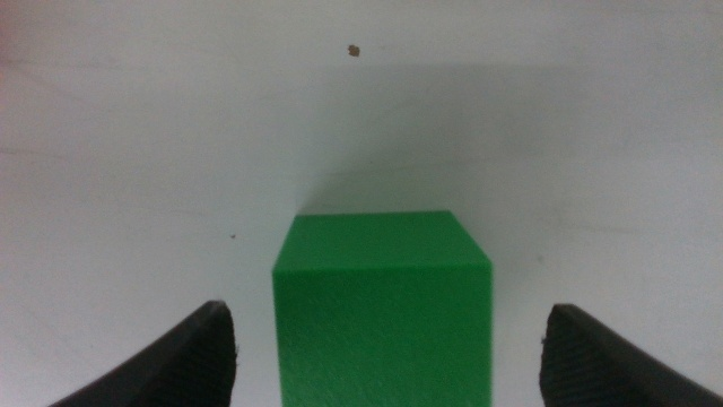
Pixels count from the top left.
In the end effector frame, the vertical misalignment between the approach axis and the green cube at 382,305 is 0.007 metres up.
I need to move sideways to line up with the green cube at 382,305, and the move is 0.002 metres to the left.
